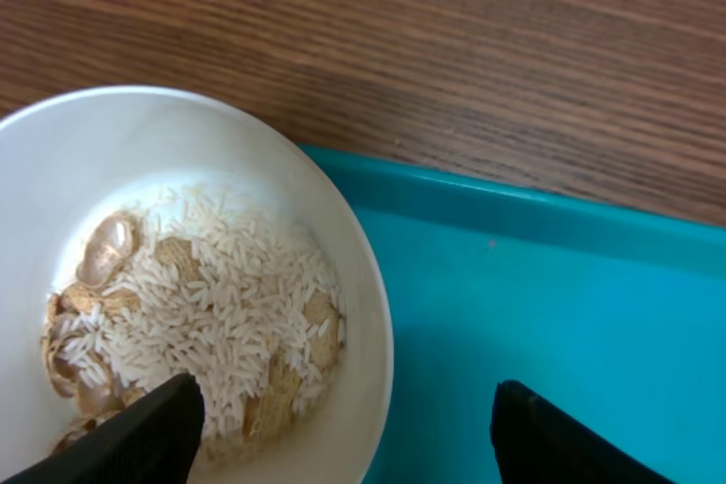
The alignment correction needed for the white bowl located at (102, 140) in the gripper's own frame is 2.5 in left and 1.8 in up.
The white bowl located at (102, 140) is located 3.5 in from the end effector's fingertips.
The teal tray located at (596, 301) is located 3.8 in from the end effector's fingertips.
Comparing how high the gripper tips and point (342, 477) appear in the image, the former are higher.
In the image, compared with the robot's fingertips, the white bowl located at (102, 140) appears higher.
